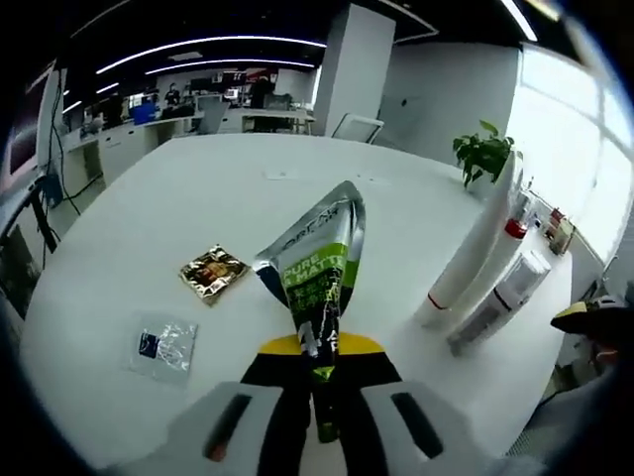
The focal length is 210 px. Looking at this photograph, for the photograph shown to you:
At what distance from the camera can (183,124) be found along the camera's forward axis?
1.79m

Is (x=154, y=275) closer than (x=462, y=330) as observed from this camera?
No

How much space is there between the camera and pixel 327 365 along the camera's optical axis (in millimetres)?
75

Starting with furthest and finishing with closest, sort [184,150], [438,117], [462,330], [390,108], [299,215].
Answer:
[390,108]
[438,117]
[184,150]
[299,215]
[462,330]

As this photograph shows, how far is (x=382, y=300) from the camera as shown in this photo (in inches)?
8.46

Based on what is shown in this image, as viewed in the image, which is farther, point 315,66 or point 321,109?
point 315,66

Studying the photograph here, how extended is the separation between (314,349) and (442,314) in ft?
0.54

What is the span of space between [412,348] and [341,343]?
12.4 cm

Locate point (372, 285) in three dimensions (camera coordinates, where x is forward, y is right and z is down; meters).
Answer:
(0.232, 0.060, 0.054)

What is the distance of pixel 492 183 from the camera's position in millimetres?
631

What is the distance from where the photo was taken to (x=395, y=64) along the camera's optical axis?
101.05 inches

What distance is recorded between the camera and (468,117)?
1787 mm

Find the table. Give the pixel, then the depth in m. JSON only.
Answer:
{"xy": [149, 198], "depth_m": 0.300}

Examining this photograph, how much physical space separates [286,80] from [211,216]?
18.583 feet

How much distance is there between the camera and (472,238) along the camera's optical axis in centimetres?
13.5

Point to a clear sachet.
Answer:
(164,342)

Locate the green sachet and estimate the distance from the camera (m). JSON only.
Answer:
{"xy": [316, 268], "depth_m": 0.109}

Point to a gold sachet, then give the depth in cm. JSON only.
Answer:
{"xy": [212, 270], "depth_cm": 20.6}

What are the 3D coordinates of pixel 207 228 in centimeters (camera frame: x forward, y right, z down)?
(26.3, -15.9, -1.3)

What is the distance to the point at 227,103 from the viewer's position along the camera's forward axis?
1.51m

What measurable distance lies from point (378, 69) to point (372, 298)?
122.76 inches
